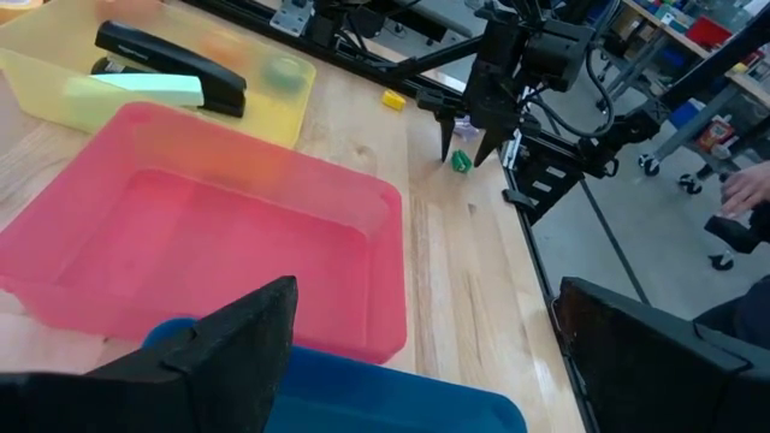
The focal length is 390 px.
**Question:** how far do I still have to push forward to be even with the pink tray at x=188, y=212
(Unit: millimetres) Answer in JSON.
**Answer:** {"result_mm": 240}

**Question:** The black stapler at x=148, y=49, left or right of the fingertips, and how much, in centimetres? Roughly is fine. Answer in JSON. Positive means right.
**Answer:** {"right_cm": -26}

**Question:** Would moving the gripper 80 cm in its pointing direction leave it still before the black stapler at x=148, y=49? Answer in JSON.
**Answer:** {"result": false}

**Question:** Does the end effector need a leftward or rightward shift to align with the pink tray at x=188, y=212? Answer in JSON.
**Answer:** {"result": "left"}

